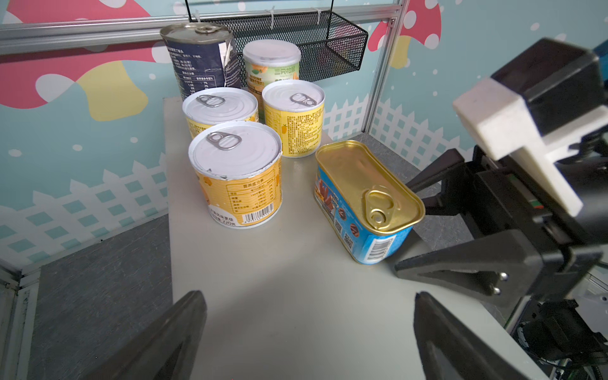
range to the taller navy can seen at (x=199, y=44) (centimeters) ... 22
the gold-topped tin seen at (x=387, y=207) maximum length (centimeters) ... 10
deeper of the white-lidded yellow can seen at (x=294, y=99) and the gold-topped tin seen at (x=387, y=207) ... white-lidded yellow can
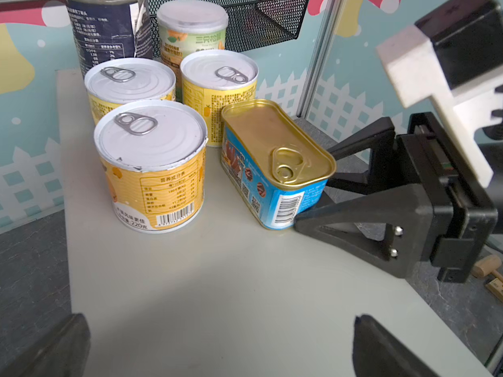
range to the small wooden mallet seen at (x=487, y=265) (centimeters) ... 59
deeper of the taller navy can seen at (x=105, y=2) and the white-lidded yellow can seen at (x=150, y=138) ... taller navy can
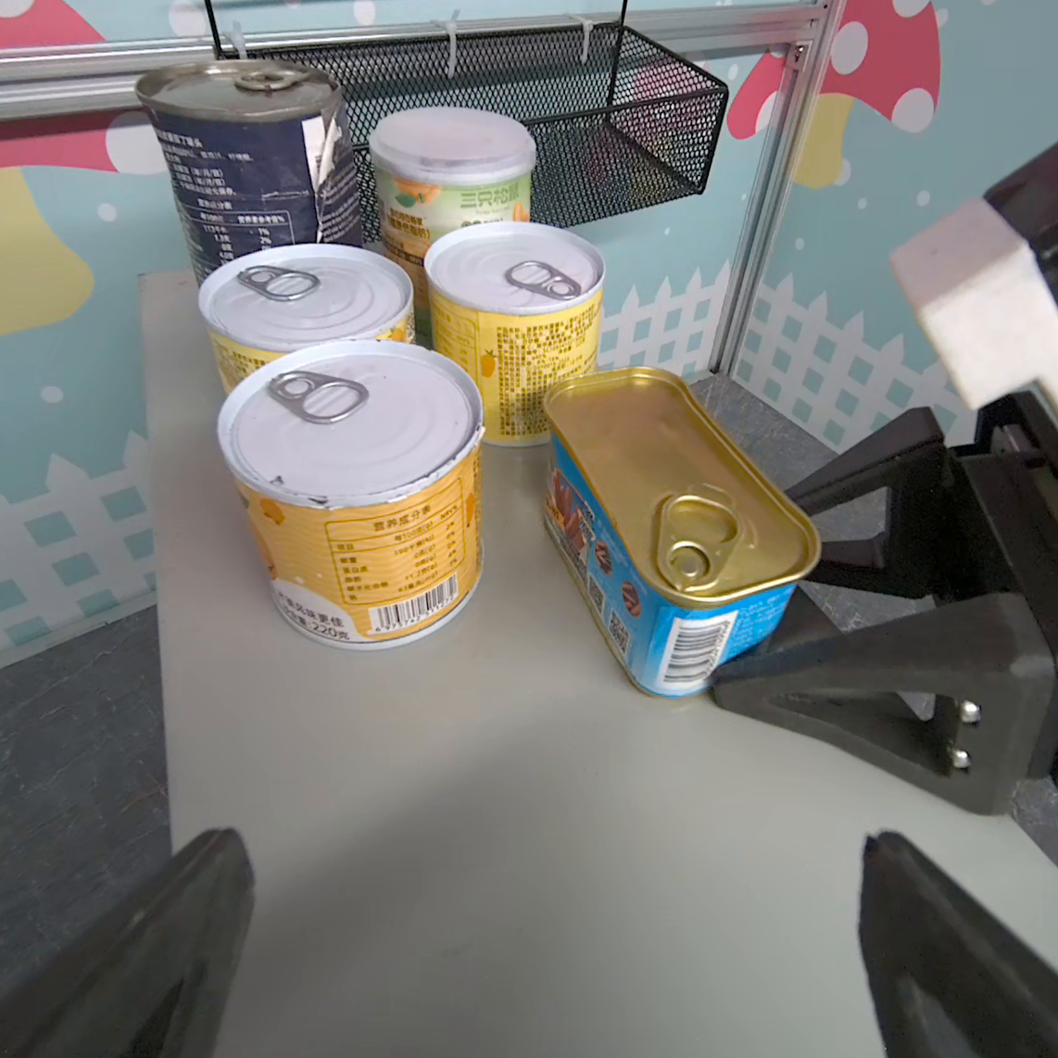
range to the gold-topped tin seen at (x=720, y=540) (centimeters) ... 17
